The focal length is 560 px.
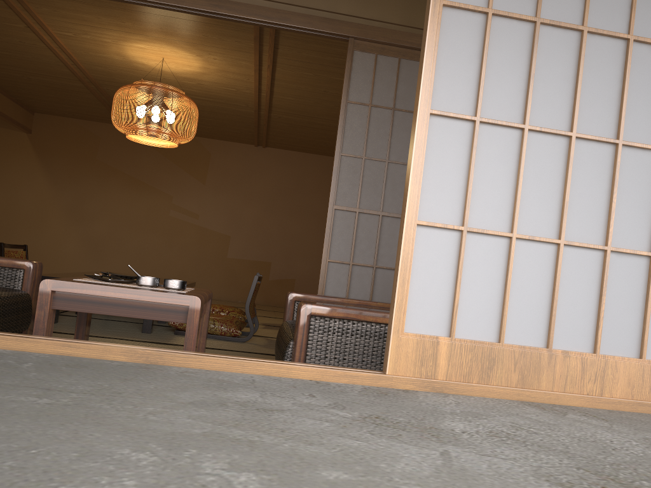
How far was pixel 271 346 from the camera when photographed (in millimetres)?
4473

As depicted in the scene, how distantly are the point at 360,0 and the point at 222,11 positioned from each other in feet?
2.55

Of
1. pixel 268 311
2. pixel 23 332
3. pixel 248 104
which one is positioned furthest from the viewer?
pixel 268 311

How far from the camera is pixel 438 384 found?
1.41m

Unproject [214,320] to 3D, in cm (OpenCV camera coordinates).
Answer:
(-89, 52, 452)

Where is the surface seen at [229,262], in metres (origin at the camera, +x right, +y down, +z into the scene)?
(-1.50, 0.12, 8.86)

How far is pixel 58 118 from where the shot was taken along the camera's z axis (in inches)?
338

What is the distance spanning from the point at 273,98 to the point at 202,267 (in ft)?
11.3

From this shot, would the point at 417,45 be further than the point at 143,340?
No

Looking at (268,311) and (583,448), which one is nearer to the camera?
(583,448)

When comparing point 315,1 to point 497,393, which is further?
point 315,1

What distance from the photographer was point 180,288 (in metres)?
2.11

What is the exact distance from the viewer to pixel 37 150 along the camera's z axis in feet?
28.0

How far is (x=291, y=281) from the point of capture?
8.98 m

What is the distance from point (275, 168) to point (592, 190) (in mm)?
6215

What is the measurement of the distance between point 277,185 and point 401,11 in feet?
19.4

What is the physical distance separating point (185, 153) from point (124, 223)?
1433 millimetres

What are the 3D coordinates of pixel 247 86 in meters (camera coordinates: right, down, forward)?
(-0.83, -1.80, 5.99)

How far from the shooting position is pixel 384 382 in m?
1.40

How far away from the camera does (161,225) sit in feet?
28.7

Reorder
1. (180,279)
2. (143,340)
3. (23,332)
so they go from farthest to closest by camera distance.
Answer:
(180,279), (143,340), (23,332)

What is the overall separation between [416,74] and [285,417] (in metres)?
3.40

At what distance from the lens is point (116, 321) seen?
15.9 ft
